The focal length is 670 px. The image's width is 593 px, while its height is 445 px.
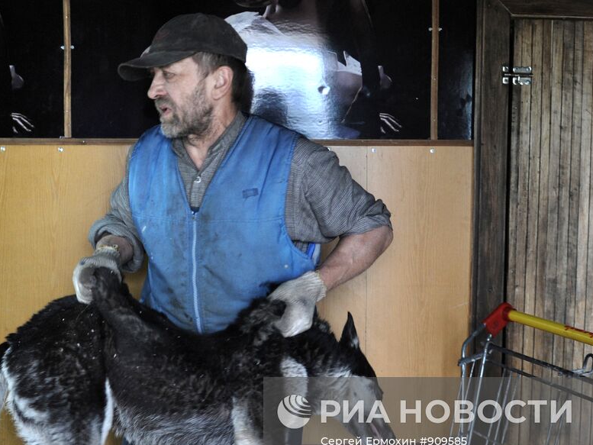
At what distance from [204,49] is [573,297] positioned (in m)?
1.67

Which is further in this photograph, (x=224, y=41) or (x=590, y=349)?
(x=590, y=349)

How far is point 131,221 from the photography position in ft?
7.64

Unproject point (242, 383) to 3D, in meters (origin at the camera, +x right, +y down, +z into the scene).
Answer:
(-0.18, 0.53, 2.27)

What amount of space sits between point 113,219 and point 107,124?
14.5 inches

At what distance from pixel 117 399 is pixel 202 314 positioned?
16.4 inches

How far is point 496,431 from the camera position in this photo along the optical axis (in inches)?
92.8

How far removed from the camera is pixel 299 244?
90.9 inches

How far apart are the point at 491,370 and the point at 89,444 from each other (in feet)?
4.85

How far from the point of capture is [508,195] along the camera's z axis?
2584mm

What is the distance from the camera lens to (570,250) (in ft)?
8.66

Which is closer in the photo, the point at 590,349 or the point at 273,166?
the point at 273,166

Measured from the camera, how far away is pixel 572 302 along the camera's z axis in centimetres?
266

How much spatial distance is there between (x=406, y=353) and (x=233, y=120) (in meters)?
1.09

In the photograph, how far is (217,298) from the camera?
2.28 metres

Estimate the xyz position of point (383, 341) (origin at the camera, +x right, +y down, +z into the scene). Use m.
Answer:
(0.32, 0.44, 2.58)

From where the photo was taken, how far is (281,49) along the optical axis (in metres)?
2.44

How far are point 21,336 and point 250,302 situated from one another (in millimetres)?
847

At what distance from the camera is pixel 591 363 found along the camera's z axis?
2066 millimetres

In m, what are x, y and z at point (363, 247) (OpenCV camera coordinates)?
(0.22, 0.08, 2.30)
